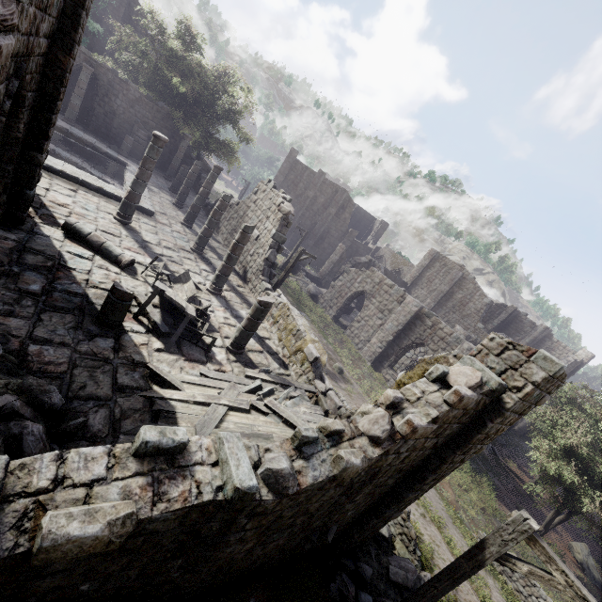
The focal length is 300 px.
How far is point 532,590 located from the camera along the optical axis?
10812 mm

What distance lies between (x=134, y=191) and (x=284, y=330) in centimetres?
853

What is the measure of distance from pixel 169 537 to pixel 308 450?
2139 mm

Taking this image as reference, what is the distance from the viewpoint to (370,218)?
5706 centimetres

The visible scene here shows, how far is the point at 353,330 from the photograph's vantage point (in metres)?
25.0

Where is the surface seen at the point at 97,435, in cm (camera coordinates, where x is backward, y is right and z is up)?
(-539, -364, -240)

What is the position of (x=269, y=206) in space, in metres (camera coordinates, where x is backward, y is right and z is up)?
(-16.41, -1.72, 5.15)

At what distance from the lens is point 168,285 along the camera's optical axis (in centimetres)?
1115

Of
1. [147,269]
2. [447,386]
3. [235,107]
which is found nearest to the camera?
[447,386]

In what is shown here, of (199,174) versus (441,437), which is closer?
(441,437)

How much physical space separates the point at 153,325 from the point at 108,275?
2484 millimetres

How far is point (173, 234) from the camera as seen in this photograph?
1538 cm

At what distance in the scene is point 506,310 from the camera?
139ft

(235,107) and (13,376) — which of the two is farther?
(235,107)

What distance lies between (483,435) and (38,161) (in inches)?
511

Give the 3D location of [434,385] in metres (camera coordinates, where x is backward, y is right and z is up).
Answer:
(-5.80, 2.57, -1.62)

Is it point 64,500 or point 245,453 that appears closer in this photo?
point 64,500

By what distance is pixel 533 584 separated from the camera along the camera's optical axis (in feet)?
35.6

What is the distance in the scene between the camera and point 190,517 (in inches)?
139

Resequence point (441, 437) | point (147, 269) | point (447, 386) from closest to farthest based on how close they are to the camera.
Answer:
point (447, 386)
point (441, 437)
point (147, 269)

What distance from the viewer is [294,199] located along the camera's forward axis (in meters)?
46.5

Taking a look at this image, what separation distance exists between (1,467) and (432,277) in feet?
149

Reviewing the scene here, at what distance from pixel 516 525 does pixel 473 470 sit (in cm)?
1641
